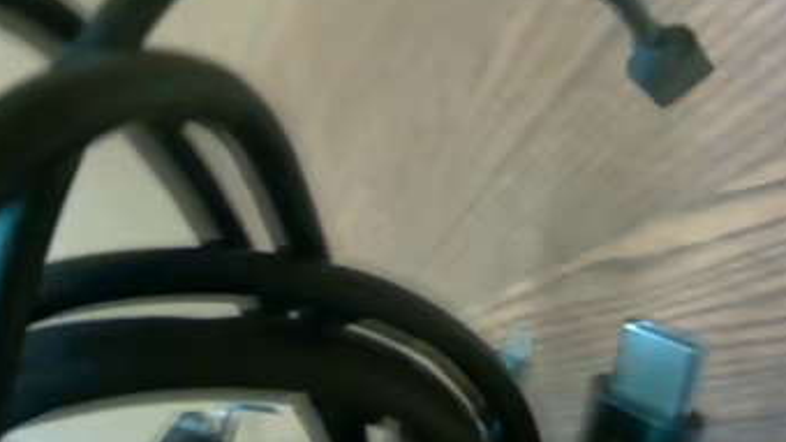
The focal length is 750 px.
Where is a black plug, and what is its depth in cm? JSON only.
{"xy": [669, 61], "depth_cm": 26.0}
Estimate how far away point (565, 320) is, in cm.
33.9
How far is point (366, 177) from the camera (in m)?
0.548
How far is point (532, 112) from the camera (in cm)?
35.3
